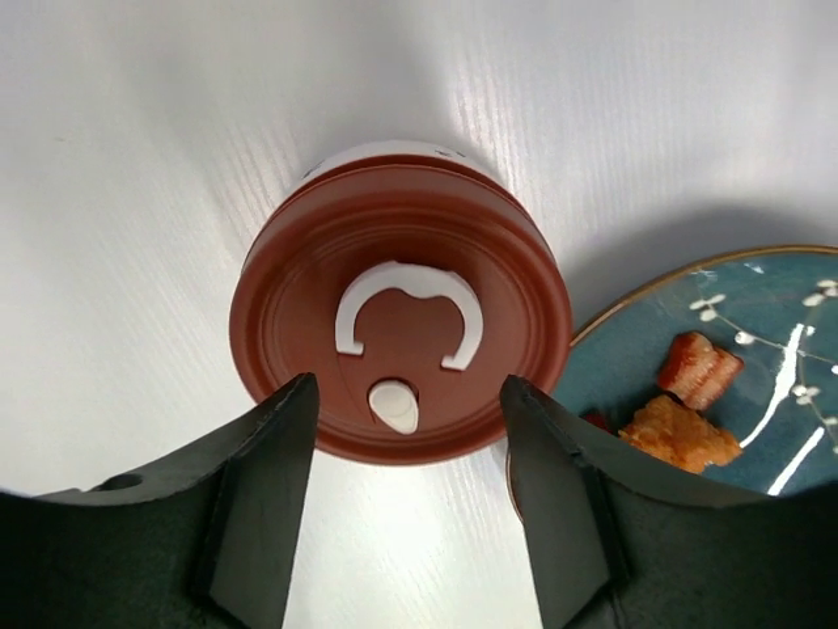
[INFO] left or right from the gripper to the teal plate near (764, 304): right
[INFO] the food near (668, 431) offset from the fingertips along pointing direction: 3.6 centimetres
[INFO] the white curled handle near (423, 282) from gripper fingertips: 3.2 centimetres
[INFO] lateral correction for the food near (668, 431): right
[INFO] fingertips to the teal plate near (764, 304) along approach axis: 7.5 centimetres
